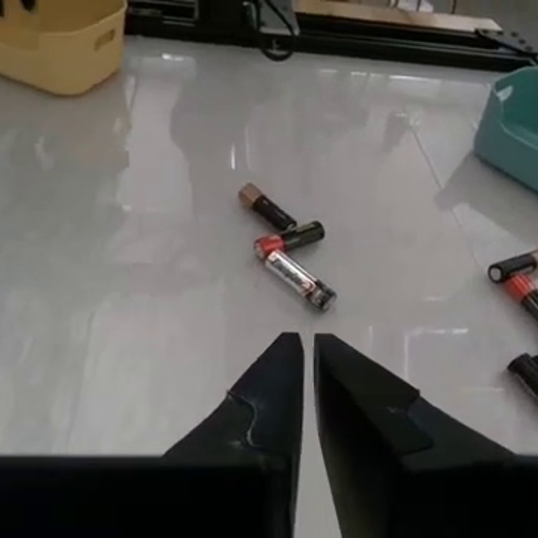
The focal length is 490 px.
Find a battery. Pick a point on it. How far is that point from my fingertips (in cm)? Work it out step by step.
Where the fingertips would meet: pixel (305, 354), depth: about 10.9 cm
Battery: pixel (286, 268), depth: about 30.4 cm
Forward = object depth - fingertip depth = 30.4 - 10.9 = 19.5 cm
Right of the fingertips: about 0.7 cm
Down from the fingertips: about -2.1 cm
Total distance = sqrt(forward^2 + right^2 + down^2) = sqrt(19.5^2 + 0.7^2 + (-2.1)^2) = 19.6 cm
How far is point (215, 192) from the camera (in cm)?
36.4
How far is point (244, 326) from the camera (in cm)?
28.4
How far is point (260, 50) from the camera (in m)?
0.543
